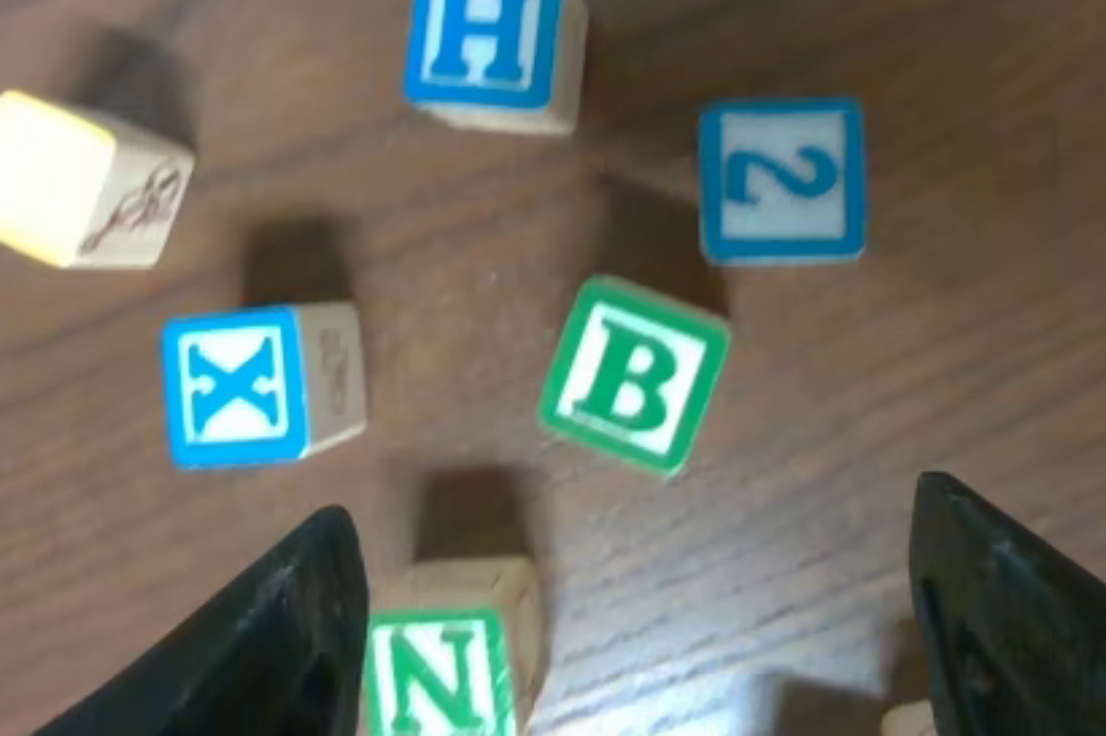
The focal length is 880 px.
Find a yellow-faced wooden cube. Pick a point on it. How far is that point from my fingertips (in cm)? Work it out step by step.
Where the fingertips would meet: pixel (610, 570), depth: about 9.5 cm
Yellow-faced wooden cube: pixel (76, 181), depth: about 18.5 cm
Ahead = object depth - fingertip depth = 18.5 - 9.5 = 9.0 cm
Right of the fingertips: about -11.4 cm
Down from the fingertips: about -4.9 cm
Total distance = sqrt(ahead^2 + right^2 + down^2) = sqrt(9.0^2 + (-11.4)^2 + (-4.9)^2) = 15.3 cm
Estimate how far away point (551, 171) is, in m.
0.202
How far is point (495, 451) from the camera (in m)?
0.201
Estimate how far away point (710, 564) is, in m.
0.194
